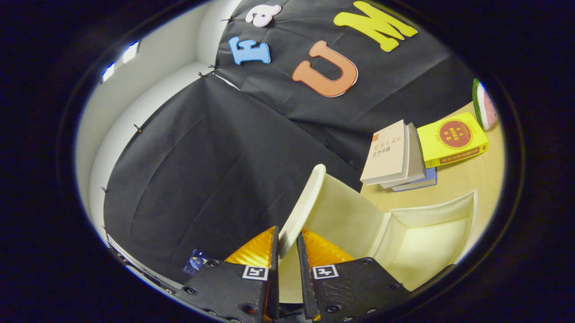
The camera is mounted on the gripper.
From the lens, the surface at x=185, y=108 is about 82.7 centimetres away.
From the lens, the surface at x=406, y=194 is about 35.4 centimetres away.
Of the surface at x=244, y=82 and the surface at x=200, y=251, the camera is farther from the surface at x=244, y=82.
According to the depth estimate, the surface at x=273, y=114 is 92.2 centimetres from the camera.
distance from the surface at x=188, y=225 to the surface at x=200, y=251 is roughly 21.0 centimetres
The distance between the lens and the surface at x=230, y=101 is 92.3 centimetres.
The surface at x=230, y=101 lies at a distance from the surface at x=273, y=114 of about 37.2 centimetres.
